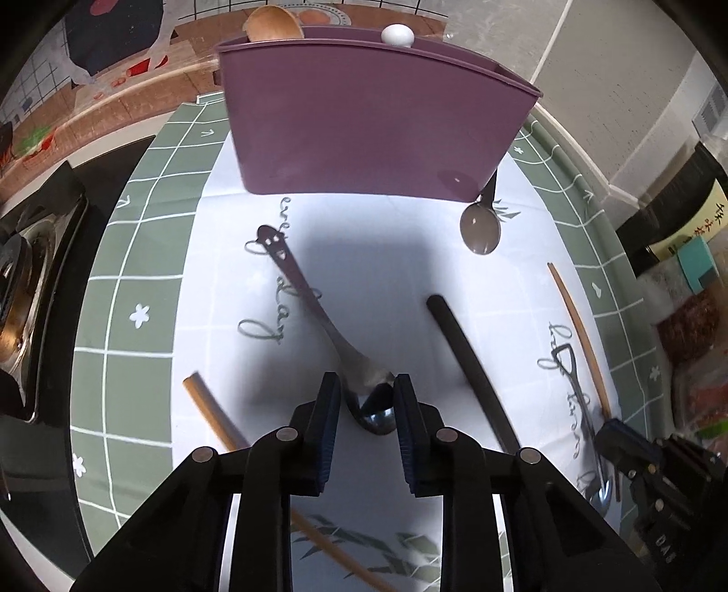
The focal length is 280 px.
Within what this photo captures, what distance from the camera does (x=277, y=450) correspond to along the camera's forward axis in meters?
0.069

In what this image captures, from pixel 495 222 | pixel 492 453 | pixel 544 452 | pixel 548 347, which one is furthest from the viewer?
pixel 495 222

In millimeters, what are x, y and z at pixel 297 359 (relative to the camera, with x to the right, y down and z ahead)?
(-33, 25, 133)

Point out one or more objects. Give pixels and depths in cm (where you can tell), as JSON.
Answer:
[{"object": "purple utensil holder", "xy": [364, 122], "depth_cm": 13.0}, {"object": "white-tipped utensil", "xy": [396, 34]}, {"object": "stove", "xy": [27, 283]}, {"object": "wooden spoon", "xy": [273, 25]}, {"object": "steel spoon", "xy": [314, 310], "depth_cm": 14.5}]

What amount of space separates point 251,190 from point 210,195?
0.108 ft

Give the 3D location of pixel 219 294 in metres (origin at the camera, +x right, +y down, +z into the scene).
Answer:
(-0.080, -0.007, 0.140)

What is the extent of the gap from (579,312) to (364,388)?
0.180m

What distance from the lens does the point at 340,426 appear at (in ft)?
0.401

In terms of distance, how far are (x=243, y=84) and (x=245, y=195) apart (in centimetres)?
8.4

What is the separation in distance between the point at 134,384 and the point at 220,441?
0.060 metres

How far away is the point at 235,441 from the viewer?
111 mm

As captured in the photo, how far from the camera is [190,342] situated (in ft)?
0.415

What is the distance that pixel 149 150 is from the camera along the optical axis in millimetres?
174

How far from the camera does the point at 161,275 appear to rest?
0.136 metres

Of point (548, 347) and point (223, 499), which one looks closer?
point (223, 499)

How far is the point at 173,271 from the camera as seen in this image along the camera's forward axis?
5.47 inches

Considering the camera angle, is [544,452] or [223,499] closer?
[223,499]

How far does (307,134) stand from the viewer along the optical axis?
0.437ft
